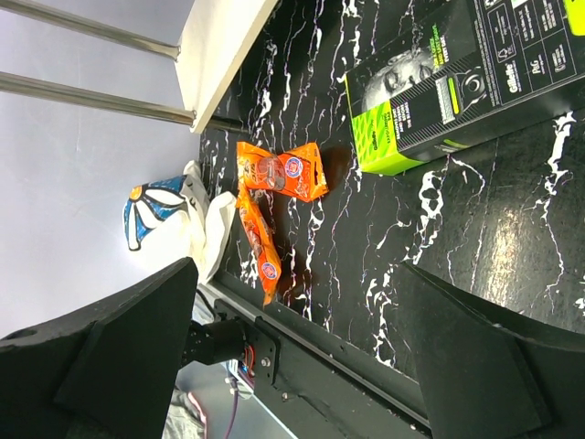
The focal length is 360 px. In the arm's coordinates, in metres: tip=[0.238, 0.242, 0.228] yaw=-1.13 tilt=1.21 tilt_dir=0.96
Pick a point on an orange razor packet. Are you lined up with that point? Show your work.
Orange razor packet: at (259, 233)
Where the gripper would land if it went straight down: (512, 259)
Offset right in the picture ~ -0.330 m
Offset up in the picture ~ 0.034 m
Picture right, in the arm's axes = (cos(yaw), sin(yaw)) = (cos(-1.13), sin(-1.13)) = (0.427, -0.904)
Picture up, in the arm's axes = (-sin(yaw), cos(yaw)) = (0.904, 0.427)
Move = offset right * picture right + offset up * picture up = -0.330 * (0.427, -0.904) + 0.034 * (0.904, 0.427) = (-0.110, 0.313) m
Target = tip + move = (0.238, 0.242) + (-0.110, 0.313) = (0.128, 0.555) m
Length of the move = sqrt((-0.110)**2 + 0.313**2) = 0.332 m
Lined up (within 0.02 m)? 0.332 >= 0.02, so no
